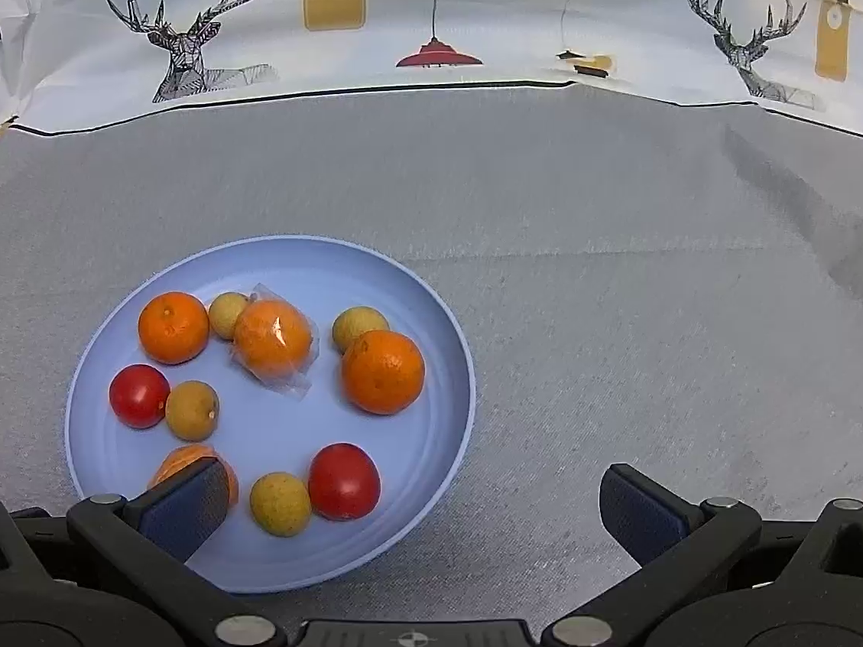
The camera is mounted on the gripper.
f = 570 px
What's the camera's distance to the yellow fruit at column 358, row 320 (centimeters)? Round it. 28
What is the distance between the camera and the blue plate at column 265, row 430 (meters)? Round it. 0.26
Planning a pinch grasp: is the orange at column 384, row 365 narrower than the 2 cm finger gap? no
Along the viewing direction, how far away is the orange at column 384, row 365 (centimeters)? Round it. 25
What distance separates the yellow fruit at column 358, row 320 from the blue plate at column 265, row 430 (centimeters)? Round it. 7
